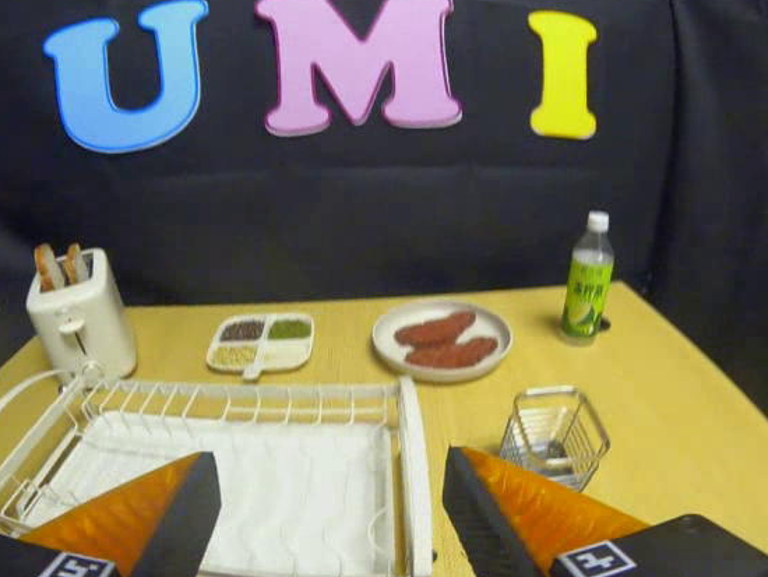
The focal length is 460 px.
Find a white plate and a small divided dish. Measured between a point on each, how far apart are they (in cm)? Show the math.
White plate: at (423, 309), depth ≈ 71.1 cm
Small divided dish: at (256, 344), depth ≈ 65.7 cm
Offset across the image ≈ 26.1 cm
Depth offset = 71.1 − 65.7 = 5.4 cm
Distance = √(offset across the image² + depth offset²) = √(26.1² + 5.4²) = 26.7 cm
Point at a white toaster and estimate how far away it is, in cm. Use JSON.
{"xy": [81, 330], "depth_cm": 53.0}
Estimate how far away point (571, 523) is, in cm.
8.4
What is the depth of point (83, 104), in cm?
67.1
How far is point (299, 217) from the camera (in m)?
0.797
